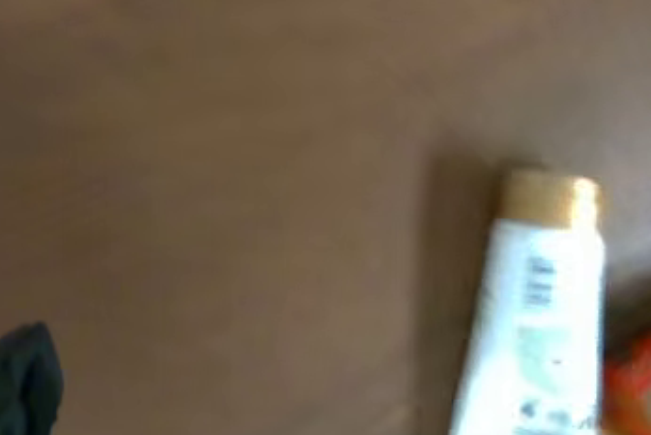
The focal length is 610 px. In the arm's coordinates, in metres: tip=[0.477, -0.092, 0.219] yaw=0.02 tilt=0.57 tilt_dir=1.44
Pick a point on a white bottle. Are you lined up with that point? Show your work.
White bottle: at (525, 405)
Going straight down, the gripper lands at: (319, 246)
Gap right in the image ≈ 0.099 m
Gap up in the image ≈ -0.074 m
Image right, in the arm's axes = (cos(yaw), sin(yaw)) = (cos(0.02), sin(0.02)) = (1.000, 0.020)
Image up, in the arm's axes = (-sin(yaw), cos(yaw)) = (-0.020, 1.000)
Move = gap right × image right + gap up × image up = 0.099 × (1.000, 0.020) + (-0.074) × (-0.020, 1.000) = (0.100, -0.072) m
New position = tip + move = (0.477, -0.092) + (0.100, -0.072) = (0.577, -0.164) m
Distance to move = √(0.100² + (-0.072)²) = 0.123 m
Lined up (within 0.02 m)? 0.123 ≥ 0.02, so no
